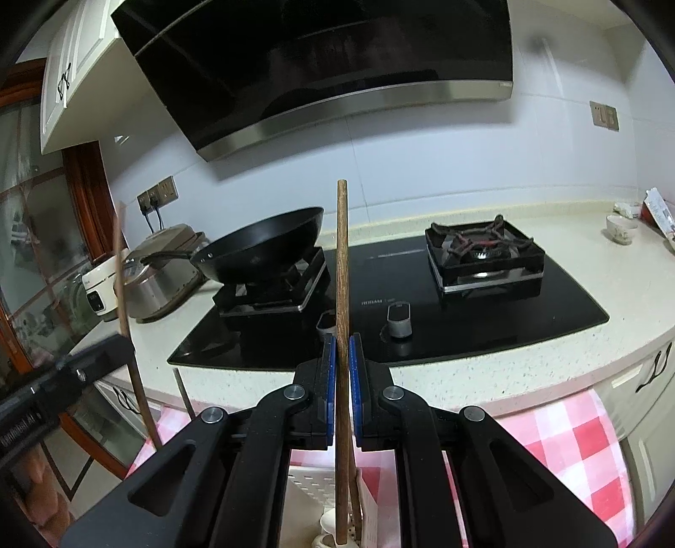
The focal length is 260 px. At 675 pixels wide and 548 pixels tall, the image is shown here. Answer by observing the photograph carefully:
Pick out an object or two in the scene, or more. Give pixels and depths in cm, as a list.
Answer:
- white perforated holder (312, 485): 18.3 cm

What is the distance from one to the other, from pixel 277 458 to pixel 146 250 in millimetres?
782

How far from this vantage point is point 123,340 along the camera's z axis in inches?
4.20

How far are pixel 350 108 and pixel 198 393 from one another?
694 millimetres

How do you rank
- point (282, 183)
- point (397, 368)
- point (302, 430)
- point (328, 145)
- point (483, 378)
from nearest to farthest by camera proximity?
point (302, 430) < point (483, 378) < point (397, 368) < point (328, 145) < point (282, 183)

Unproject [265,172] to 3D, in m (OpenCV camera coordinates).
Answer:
(-0.231, -0.335, 0.747)

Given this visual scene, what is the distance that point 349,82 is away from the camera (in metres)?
0.486

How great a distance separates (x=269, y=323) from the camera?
477 mm

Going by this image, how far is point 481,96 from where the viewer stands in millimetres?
474

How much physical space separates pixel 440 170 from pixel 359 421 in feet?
2.458

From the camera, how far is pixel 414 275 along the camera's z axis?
1.667 ft

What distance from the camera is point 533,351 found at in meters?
0.259

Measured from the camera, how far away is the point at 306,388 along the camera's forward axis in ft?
0.263

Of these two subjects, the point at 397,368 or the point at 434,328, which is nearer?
the point at 397,368

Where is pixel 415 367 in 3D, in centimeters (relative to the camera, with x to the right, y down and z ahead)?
(9.7, 11.2, 30.6)

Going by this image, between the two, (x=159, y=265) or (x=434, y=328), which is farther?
(x=159, y=265)

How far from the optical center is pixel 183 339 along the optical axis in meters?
0.505

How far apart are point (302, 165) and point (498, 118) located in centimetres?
61.5
